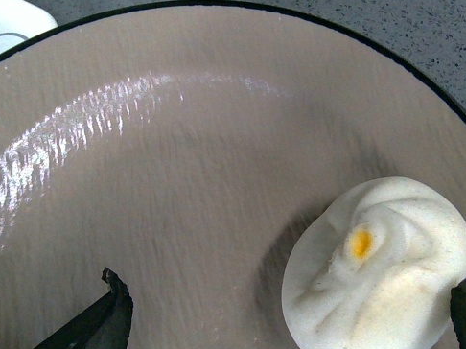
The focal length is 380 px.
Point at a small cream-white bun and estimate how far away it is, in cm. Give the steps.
Pixel: (374, 269)
Opposite edges: (297, 243), (448, 306)
Apparent span = √((448 − 297)² + (306 − 243)²) = 164 px
True span ≈ 4.5 cm
Distance = focal length × true span / apparent span = 380 × 4.5 / 164 = 10.4 cm
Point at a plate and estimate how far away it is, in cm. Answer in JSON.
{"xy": [165, 143], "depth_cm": 15.6}
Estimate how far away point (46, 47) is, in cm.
15.1
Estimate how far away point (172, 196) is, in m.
0.146
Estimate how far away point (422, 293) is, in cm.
9.6
